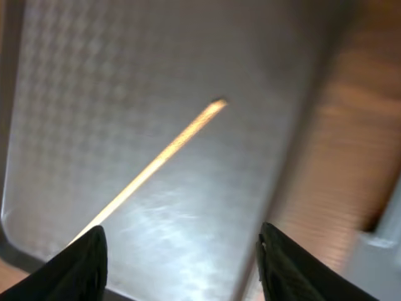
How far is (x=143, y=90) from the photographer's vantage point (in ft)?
0.809

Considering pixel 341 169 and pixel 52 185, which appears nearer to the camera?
pixel 341 169

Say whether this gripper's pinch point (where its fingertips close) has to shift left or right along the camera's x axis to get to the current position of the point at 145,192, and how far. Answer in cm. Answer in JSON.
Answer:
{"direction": "left", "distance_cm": 4.6}

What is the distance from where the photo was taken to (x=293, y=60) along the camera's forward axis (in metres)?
0.224

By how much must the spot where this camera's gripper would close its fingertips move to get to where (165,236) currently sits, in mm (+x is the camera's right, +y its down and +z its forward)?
(-26, 51, 171)

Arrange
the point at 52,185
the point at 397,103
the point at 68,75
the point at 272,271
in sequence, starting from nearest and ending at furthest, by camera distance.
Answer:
1. the point at 272,271
2. the point at 397,103
3. the point at 68,75
4. the point at 52,185

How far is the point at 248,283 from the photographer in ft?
0.849

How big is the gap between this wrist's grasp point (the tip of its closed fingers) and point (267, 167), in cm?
16.1

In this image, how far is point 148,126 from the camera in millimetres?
251

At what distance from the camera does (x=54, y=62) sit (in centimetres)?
25.6

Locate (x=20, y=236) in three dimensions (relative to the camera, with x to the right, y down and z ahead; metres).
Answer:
(-0.210, 0.101, 0.297)

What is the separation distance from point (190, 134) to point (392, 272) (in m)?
0.200

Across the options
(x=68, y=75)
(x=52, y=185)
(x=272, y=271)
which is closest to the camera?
(x=272, y=271)

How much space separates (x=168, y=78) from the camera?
241 mm

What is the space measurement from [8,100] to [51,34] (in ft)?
0.280

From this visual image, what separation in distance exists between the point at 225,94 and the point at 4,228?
11.63 inches

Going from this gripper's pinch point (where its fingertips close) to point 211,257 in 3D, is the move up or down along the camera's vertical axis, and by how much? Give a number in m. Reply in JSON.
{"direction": "down", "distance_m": 0.067}

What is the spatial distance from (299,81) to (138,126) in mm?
145

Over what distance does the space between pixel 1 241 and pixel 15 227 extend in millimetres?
27

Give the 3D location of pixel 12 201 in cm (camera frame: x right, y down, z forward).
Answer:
(-21.4, 5.9, 29.1)

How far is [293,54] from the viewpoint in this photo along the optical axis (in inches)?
8.77

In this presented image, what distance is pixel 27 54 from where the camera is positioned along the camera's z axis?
259 millimetres

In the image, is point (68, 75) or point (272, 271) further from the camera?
point (68, 75)

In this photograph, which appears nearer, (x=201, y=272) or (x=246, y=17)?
(x=246, y=17)

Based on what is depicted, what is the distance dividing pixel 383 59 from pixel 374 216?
0.407 feet

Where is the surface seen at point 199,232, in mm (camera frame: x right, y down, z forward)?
(-2, 78, 260)

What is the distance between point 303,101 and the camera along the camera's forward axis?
22.7 cm
